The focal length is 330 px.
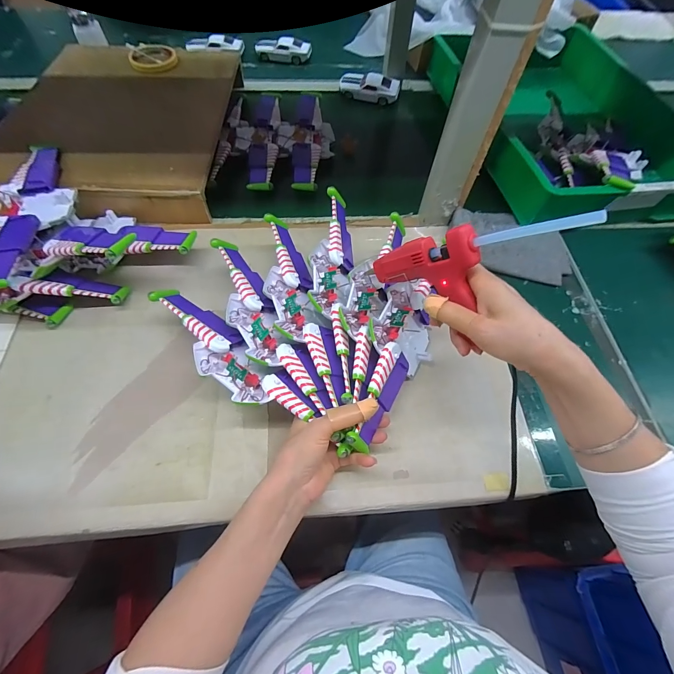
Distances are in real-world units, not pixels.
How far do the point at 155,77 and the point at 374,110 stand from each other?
45.7cm

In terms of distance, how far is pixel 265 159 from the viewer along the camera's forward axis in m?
0.601

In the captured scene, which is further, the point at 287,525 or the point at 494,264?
the point at 494,264

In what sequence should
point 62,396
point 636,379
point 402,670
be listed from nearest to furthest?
point 402,670 → point 62,396 → point 636,379

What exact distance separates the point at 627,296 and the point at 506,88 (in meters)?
0.354

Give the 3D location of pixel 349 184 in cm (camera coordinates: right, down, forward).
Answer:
(3.7, -44.9, 97.4)

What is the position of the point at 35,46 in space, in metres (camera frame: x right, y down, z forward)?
(-0.770, -0.741, 0.846)

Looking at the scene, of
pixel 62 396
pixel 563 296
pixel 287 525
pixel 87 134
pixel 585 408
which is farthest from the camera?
pixel 87 134

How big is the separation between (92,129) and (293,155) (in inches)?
13.66

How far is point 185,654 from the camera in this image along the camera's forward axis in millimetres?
253

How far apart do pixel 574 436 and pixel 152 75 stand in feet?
2.904

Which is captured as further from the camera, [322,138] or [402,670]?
[322,138]

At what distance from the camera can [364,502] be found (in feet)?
1.189

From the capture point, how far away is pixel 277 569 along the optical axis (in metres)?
0.498

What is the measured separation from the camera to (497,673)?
18.4 centimetres

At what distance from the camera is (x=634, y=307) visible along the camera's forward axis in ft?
1.620

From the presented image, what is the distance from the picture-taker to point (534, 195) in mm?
517

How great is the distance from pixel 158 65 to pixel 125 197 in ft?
1.228

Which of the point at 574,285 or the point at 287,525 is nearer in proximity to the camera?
the point at 287,525

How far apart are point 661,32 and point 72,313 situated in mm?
1649

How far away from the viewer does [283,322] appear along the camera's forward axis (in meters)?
0.383

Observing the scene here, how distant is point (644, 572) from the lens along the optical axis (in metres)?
0.277

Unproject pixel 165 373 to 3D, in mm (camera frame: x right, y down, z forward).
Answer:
(-217, 46, 421)
